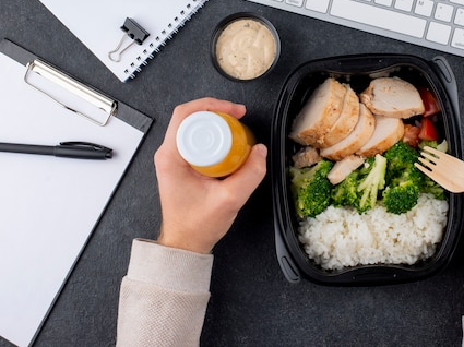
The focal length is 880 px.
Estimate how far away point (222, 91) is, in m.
0.856
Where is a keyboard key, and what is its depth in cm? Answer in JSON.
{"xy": [378, 18], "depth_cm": 84.1}
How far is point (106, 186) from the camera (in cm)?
84.7
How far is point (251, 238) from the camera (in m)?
0.851
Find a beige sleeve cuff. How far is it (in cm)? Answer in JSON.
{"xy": [169, 266], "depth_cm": 77.9}
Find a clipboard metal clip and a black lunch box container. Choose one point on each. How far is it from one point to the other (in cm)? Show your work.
Clipboard metal clip: pixel (74, 92), depth ≈ 84.9 cm
Black lunch box container: pixel (287, 146), depth ≈ 81.8 cm
Gap across the image ≈ 21.4 cm
Depth gap = 84.9 − 81.8 = 3.1 cm
Total distance = √(gap across the image² + depth gap²) = √(21.4² + 3.1²) = 21.6 cm
